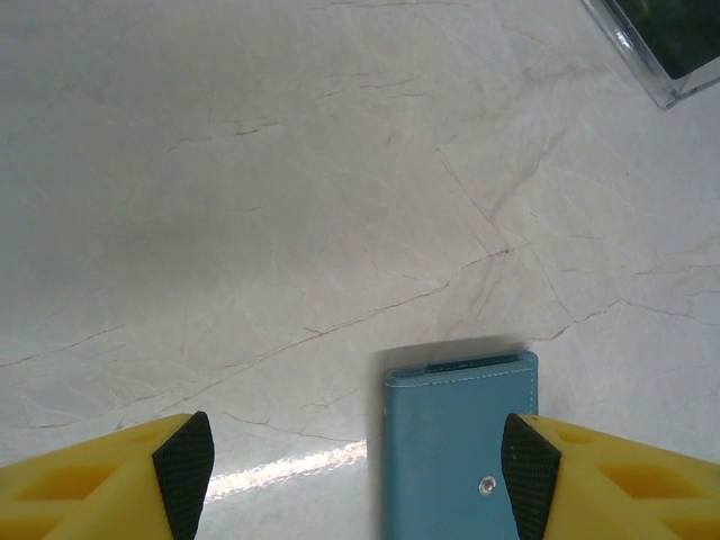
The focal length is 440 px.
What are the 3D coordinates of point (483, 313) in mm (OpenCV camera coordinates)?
(60, 19, 203)

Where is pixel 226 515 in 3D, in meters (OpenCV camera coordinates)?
(-0.047, 0.091, 0.163)

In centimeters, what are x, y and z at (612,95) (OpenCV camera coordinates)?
(13.5, -9.2, 22.8)

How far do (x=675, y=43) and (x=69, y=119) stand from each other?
0.280 metres

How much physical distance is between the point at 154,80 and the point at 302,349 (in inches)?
4.25

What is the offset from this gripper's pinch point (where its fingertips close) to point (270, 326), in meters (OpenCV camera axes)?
(-0.032, -0.014, 0.073)

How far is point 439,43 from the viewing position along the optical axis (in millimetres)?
187

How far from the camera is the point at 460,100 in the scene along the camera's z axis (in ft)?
0.632

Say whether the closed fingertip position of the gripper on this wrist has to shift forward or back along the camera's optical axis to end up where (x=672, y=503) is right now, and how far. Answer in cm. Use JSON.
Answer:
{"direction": "back", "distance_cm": 3.5}

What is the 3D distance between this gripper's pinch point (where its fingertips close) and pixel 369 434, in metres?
0.097

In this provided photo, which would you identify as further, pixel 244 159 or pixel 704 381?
pixel 704 381

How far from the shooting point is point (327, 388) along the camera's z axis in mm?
176

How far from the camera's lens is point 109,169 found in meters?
0.143

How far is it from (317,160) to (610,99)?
6.48 inches

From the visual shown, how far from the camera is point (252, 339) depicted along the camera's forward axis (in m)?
0.164

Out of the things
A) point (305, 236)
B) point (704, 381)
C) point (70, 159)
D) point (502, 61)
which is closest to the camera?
point (70, 159)

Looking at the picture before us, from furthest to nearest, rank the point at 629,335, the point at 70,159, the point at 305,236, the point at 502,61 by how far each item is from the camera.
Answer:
the point at 629,335 > the point at 502,61 > the point at 305,236 > the point at 70,159

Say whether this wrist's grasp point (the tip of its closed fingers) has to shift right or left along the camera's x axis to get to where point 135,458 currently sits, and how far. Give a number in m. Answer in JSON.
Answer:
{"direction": "left", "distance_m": 0.035}

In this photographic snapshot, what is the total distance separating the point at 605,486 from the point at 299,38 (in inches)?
6.54

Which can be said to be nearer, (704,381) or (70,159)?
(70,159)

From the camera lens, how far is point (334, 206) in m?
0.173

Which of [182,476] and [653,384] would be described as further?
[653,384]

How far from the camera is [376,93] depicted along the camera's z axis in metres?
0.177

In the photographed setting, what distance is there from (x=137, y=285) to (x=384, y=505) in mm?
133

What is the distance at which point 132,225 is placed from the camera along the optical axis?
14.7 cm

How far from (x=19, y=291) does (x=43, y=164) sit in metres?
0.040

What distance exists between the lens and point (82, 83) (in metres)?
0.139
